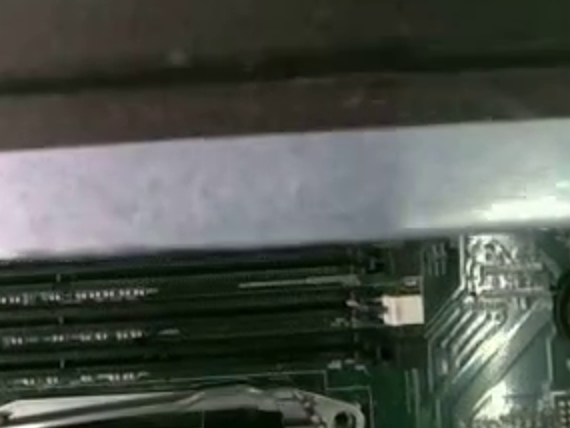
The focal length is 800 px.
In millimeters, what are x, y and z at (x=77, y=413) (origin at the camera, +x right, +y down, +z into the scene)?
(-50, 48, 191)

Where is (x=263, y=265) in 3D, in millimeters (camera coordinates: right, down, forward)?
(-6, 12, 193)

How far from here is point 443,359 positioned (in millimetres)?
203

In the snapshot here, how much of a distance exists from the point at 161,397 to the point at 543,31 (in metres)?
0.162

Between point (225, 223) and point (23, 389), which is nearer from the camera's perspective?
point (225, 223)

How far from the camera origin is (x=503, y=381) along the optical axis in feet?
0.672

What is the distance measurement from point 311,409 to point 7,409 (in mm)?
73

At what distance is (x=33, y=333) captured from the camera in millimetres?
190

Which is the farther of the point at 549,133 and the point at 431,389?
the point at 431,389

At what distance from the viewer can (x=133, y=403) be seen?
193 mm

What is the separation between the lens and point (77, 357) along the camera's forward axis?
0.191 meters

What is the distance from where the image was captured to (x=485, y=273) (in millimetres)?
204

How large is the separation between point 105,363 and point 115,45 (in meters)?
0.158

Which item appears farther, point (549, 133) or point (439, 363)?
point (439, 363)

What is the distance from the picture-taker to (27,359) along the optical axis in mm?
190

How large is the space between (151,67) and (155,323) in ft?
0.505

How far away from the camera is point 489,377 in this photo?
0.671 feet

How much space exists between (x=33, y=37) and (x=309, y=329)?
0.520 ft

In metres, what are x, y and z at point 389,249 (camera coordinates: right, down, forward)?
(0.024, 0.008, 0.190)

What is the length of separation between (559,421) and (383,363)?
4.6 centimetres

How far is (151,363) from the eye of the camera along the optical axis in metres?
0.193
